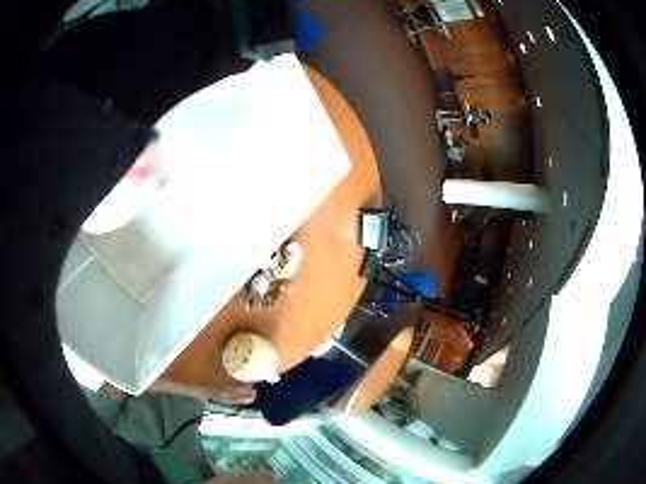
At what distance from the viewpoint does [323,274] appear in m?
0.540

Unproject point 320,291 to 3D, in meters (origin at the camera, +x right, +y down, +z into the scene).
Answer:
(-0.007, 0.150, 0.548)

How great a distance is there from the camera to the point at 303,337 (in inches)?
21.37

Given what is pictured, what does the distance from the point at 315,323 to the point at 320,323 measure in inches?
0.87

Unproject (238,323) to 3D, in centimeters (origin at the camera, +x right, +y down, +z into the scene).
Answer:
(-19.9, 20.0, 39.8)

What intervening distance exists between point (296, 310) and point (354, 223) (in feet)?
1.048

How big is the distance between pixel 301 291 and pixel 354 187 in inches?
13.86

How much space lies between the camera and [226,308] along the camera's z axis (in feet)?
1.226

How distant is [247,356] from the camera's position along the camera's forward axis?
319mm

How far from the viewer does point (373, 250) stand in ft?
2.086

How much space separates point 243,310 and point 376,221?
440mm

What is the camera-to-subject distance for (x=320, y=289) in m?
0.546

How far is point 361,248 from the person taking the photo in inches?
24.99

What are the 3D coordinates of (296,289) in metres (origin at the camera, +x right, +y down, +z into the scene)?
(-0.071, 0.129, 0.489)

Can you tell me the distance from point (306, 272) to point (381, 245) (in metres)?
0.245

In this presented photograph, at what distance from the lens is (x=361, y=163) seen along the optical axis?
0.561m

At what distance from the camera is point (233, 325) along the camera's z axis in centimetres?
39.1
